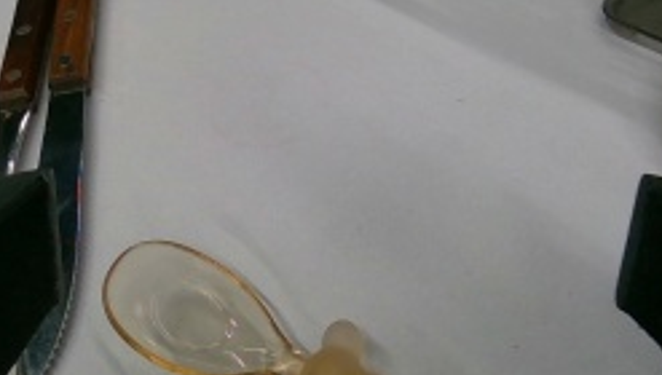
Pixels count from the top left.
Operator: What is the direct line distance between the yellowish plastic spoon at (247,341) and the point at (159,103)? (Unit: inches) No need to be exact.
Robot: Straight line: 4 in.
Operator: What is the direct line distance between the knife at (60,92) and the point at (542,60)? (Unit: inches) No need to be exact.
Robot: Straight line: 6 in.
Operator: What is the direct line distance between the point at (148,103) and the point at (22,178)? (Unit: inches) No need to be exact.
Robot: Straight line: 5 in.
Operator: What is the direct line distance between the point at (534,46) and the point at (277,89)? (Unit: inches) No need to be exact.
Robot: Straight line: 3 in.
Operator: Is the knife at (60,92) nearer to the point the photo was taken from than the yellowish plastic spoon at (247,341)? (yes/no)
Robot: no
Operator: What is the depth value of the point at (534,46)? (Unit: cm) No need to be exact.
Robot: Its depth is about 19 cm.
